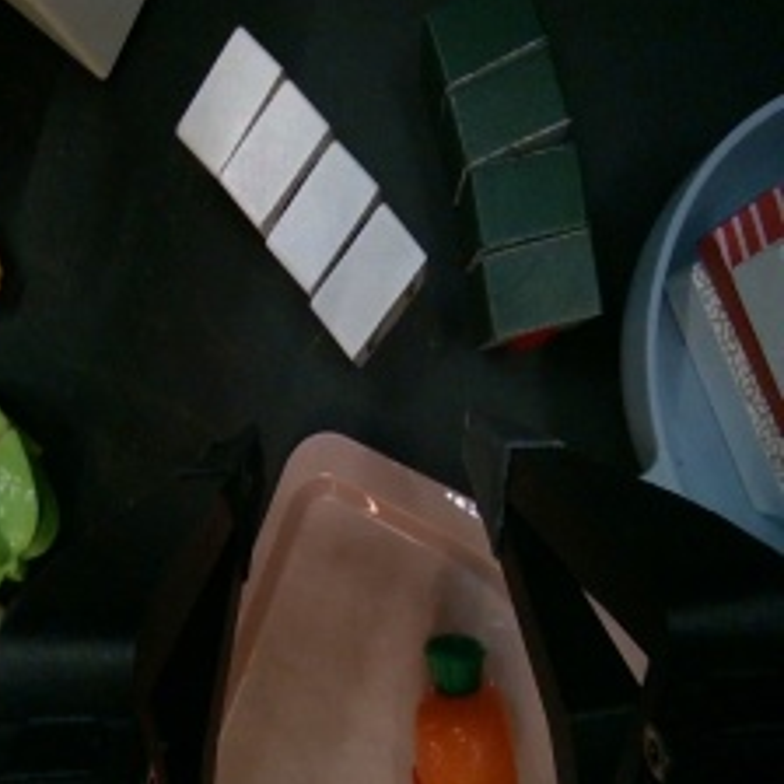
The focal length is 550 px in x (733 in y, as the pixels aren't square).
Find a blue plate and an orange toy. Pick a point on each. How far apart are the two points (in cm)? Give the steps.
Blue plate: pixel (691, 449), depth ~ 19.6 cm
Orange toy: pixel (449, 729), depth ~ 18.1 cm
Gap across the image ~ 11.3 cm
Depth gap = 19.6 - 18.1 = 1.5 cm
Straight-line distance = sqrt(gap across the image**2 + depth gap**2) = sqrt(11.3**2 + 1.5**2) = 11.4 cm
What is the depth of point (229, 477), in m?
0.11
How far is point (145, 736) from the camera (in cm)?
7.2
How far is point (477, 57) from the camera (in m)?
0.18
